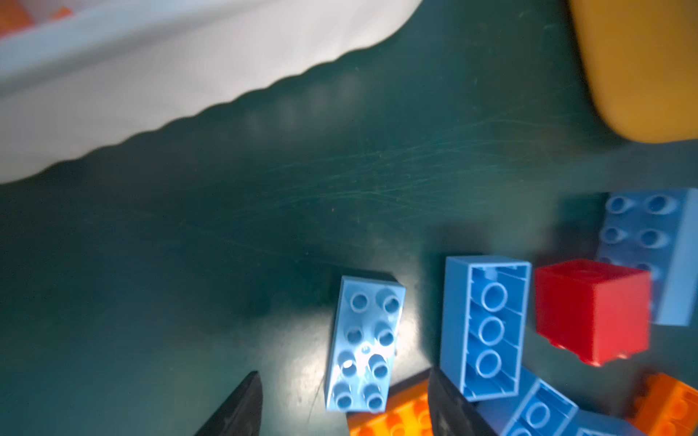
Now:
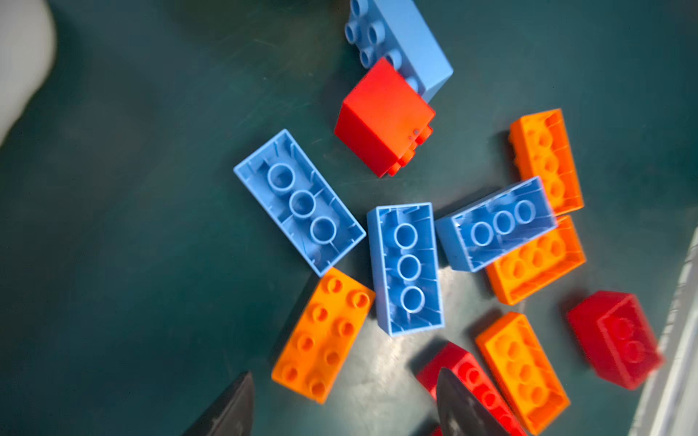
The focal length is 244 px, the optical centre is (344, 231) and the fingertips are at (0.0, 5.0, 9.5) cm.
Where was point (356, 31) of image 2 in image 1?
[628, 208]
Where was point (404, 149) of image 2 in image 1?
[603, 359]
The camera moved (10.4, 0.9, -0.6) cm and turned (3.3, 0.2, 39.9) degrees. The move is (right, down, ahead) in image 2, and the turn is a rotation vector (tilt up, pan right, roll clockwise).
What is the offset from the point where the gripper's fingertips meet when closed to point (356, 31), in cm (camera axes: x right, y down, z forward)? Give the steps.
Same point in image 1: (628, 208)
Lens distortion: small
Corrected for the turn = (628, 208) rotated by (-3.3, -0.2, -39.9) degrees = (545, 50)
Parallax in x = 545 - 356 = 189 px
Pixels from centre = 545 - 344 = 201 px
Depth = (focal length * move right - pixels from centre * move ahead) / parallax = (244 * 10.4 - 201 * (-0.6)) / 189 = (2537.6 - (-120.6)) / 189 = 2658.2 / 189 = 14.1 cm
Right of the camera ~ 0.7 cm
Down from the camera ~ -10.9 cm
From the fingertips = (right, down, depth) - fingertips = (0.7, -10.9, 14.1) - (0.0, 5.0, 9.5) = (0.7, -15.9, 4.6) cm
Between the fingers? no
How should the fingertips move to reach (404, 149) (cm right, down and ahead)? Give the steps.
Same point in image 1: (603, 359)
Lens distortion: small
Corrected for the turn = (603, 359) rotated by (-3.3, -0.2, -39.9) degrees = (630, 176)
Parallax in x = 630 - 404 = 226 px
Pixels from centre = 630 - 344 = 286 px
Depth = (focal length * move right - pixels from centre * move ahead) / parallax = (244 * 10.4 - 286 * (-0.6)) / 226 = (2537.6 - (-171.6)) / 226 = 2709.2 / 226 = 12.0 cm
Right of the camera ~ 2.9 cm
Down from the camera ~ -3.8 cm
From the fingertips = (right, down, depth) - fingertips = (2.9, -3.8, 12.0) - (0.0, 5.0, 9.5) = (2.9, -8.8, 2.5) cm
Between the fingers? no
